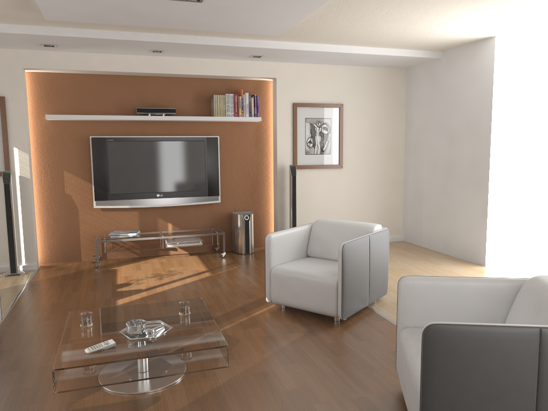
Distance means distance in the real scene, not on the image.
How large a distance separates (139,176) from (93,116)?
89 centimetres

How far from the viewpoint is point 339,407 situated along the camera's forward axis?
2.55 m

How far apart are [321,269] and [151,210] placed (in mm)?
3021

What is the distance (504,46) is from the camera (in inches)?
207

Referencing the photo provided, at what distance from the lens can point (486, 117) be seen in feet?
17.7

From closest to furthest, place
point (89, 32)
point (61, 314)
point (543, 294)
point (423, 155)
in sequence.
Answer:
point (543, 294)
point (61, 314)
point (89, 32)
point (423, 155)

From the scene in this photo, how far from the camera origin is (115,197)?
593 cm

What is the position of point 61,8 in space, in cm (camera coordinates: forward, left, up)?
(378, 169, 157)

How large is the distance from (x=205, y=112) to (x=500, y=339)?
5.01 m

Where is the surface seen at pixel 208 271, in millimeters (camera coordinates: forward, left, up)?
(5413, 748, -754)

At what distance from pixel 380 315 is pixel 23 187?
13.8 ft

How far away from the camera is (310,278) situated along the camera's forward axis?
12.5 ft

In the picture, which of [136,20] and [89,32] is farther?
[89,32]

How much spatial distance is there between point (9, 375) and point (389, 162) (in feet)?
17.8

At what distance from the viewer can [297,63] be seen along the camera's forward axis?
20.7 feet

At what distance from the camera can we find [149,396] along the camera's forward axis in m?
2.68

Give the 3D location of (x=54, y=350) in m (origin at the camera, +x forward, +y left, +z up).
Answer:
(3.31, 1.53, -1.01)

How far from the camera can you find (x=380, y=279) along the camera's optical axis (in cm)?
419

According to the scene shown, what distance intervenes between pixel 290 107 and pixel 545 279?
4412 millimetres

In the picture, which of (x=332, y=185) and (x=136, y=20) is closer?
(x=136, y=20)

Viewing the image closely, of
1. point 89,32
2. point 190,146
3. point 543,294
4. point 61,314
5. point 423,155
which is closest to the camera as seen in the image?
point 543,294

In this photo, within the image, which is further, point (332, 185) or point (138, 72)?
point (332, 185)

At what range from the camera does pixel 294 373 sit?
9.65ft
